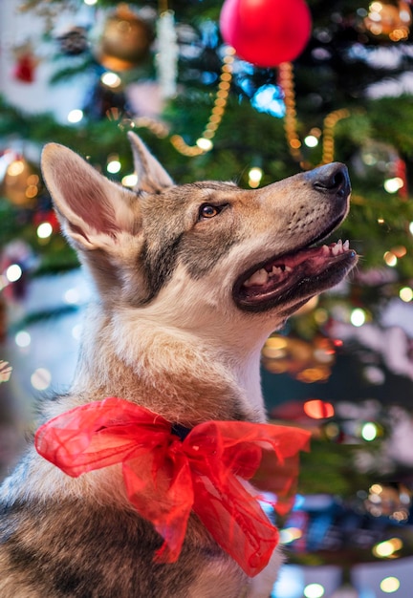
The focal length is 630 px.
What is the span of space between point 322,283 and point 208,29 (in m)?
1.43

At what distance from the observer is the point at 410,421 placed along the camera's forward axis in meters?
2.93

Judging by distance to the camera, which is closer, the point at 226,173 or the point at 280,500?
the point at 280,500

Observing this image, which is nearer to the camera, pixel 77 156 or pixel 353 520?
pixel 77 156

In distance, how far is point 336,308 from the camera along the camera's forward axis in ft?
8.41

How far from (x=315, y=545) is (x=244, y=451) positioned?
4.29 ft

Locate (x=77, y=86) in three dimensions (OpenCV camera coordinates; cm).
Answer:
(-76, -125, 369)

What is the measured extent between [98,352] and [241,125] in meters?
1.00

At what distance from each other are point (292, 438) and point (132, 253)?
1.48ft

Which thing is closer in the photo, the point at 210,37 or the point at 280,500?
the point at 280,500

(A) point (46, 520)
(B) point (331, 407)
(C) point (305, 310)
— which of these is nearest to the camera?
(A) point (46, 520)

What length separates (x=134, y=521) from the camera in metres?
0.97

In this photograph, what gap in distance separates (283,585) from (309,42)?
1913 millimetres

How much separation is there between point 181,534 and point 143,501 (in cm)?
7

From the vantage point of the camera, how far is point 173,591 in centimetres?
93

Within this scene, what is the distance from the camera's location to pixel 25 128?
2.17 meters

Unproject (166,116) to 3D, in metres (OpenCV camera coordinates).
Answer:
(-0.13, -0.59, 2.02)

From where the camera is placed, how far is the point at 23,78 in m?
2.62

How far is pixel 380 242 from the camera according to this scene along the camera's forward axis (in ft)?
6.54

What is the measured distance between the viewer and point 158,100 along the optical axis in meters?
2.25

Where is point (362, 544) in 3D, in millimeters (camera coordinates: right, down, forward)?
(528, 828, 2123)

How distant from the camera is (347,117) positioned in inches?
75.2

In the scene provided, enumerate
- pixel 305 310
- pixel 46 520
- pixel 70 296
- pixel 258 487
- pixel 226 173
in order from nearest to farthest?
pixel 46 520 < pixel 258 487 < pixel 226 173 < pixel 305 310 < pixel 70 296
